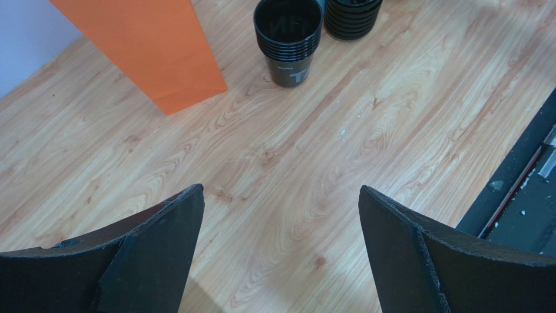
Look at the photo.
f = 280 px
Q: lateral offset of the tall orange paper bag @ <150, 45> from the end effector's fingertips.
[A] 6.2 in right
[B] 6.2 in left
=> [B]
how far r the fingers from the small round black disposable cup @ <287, 65>
[A] 11.5 in
[B] 4.5 in
[C] 7.1 in
=> [A]
What's the approach distance from the fingertips to the tall orange paper bag @ <150, 45>?
[A] 9.2 in
[B] 4.8 in
=> [A]
